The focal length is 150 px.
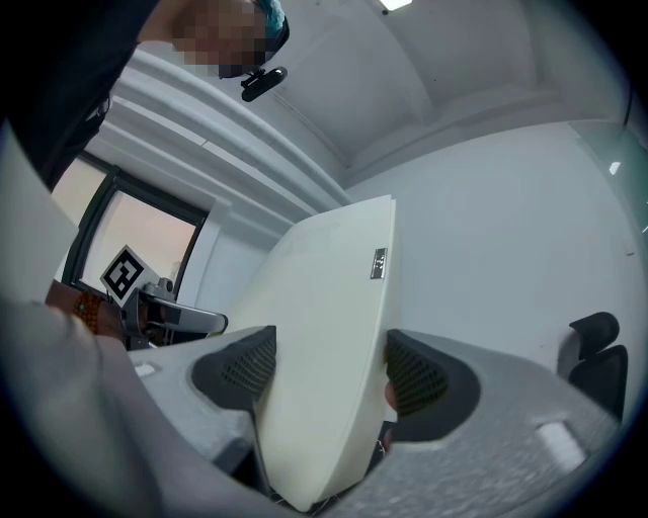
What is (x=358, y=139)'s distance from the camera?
1.947m

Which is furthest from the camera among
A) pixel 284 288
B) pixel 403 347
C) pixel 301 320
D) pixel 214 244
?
pixel 214 244

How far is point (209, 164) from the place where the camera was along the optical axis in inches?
35.12

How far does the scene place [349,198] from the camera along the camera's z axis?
121.4cm

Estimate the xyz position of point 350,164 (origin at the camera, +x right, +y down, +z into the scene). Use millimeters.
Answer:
(401, -1413, 2182)

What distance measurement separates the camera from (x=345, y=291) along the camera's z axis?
107 millimetres

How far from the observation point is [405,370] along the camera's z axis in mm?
65

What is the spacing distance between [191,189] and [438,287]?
1733 mm

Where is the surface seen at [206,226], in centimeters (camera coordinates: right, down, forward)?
(-81.4, -19.5, 88.5)

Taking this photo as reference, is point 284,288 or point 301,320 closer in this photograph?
point 301,320

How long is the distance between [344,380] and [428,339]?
50 mm

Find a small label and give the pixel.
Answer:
(378, 262)

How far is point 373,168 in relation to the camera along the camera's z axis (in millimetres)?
1811

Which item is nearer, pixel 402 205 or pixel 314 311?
pixel 314 311

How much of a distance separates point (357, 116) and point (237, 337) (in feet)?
8.249

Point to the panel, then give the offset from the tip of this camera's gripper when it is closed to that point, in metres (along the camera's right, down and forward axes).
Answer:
(324,325), offset (0.006, -0.005, -0.008)

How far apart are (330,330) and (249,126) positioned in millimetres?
1026

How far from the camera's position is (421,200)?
3.455 ft

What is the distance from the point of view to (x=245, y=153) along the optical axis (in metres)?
0.821
